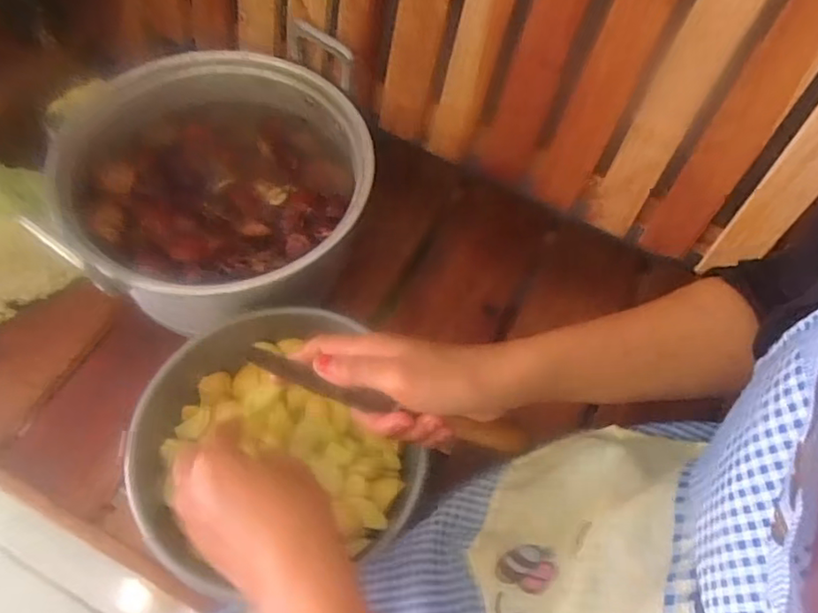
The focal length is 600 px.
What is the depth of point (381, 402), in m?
0.386
